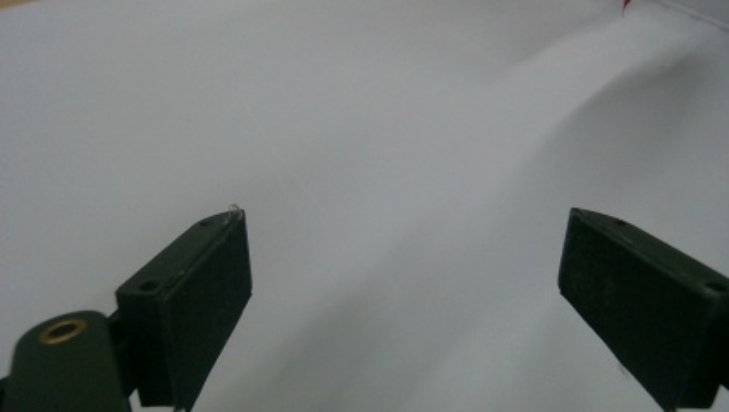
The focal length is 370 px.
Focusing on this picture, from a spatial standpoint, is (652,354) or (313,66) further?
(313,66)

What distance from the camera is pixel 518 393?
0.441 ft

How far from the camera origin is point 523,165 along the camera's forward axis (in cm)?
20.3

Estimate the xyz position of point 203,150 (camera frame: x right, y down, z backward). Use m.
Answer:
(-0.085, -0.030, -0.197)

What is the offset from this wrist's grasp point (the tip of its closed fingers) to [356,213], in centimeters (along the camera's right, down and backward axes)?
(-1.4, -0.4, -6.5)

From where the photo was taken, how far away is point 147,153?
194 mm

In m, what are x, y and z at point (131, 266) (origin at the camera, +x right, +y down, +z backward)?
(-0.098, 0.026, -0.156)

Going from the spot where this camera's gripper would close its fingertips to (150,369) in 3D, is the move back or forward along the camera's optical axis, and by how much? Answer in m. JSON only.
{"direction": "back", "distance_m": 0.049}

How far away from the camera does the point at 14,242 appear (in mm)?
159

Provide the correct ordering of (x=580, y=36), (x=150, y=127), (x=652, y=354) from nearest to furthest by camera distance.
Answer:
(x=652, y=354) → (x=150, y=127) → (x=580, y=36)

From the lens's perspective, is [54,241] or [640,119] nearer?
[54,241]

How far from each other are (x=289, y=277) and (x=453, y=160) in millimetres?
107

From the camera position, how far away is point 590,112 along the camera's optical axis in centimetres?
23.4

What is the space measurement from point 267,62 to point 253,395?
202 millimetres

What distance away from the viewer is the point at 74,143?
19.5 centimetres

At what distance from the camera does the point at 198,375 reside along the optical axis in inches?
2.88

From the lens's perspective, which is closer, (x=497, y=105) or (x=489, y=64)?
(x=497, y=105)

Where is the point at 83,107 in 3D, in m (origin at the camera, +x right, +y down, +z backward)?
(-0.161, -0.057, -0.212)

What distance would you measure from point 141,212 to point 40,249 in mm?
41

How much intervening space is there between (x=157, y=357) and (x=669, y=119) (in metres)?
0.30

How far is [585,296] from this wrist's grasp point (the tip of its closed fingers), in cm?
5.2

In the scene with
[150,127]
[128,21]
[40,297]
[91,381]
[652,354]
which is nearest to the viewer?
[91,381]

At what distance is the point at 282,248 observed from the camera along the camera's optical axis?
0.17 metres

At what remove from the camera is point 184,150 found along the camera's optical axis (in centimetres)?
19.7

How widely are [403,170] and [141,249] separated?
12.7cm

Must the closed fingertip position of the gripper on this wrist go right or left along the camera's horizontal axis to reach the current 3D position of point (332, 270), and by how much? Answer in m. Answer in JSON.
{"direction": "left", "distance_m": 0.023}

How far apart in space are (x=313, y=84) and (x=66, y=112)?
5.54 inches
